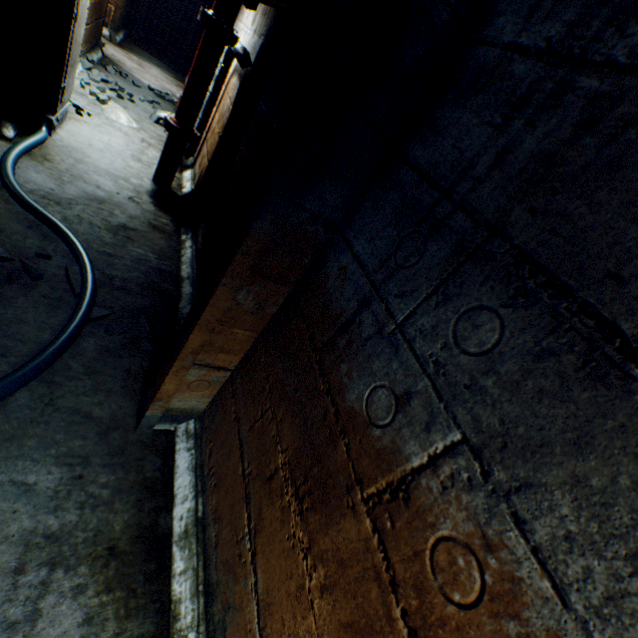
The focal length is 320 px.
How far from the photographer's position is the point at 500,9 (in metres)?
0.85

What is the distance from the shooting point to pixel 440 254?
2.78 ft

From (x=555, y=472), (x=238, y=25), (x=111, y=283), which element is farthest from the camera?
(x=238, y=25)

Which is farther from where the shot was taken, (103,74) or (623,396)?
(103,74)

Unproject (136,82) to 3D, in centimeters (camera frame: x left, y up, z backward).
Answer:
(349, 452, -609)

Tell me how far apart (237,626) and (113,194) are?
368 centimetres

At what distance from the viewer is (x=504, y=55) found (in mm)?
821

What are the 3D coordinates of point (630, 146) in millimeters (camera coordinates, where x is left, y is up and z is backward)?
(-556, 309, -570)

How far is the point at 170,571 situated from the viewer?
1487 millimetres

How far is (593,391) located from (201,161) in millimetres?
4587

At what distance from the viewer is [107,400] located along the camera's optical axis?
6.13 feet

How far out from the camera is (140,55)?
7.86m

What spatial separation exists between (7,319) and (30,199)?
46.2 inches

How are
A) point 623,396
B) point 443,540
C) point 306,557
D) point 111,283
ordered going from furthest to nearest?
point 111,283 > point 306,557 > point 443,540 > point 623,396

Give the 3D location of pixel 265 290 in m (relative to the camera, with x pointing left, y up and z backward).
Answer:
(0.23, 0.12, -1.39)

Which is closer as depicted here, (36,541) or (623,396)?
(623,396)

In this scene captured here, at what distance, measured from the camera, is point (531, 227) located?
26.7 inches

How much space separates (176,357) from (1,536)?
3.10 feet

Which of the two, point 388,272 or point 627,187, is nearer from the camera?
point 627,187

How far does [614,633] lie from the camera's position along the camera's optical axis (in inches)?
17.8

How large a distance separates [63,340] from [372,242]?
1.89 metres

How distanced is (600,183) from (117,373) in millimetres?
2365

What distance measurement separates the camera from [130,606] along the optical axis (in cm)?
135
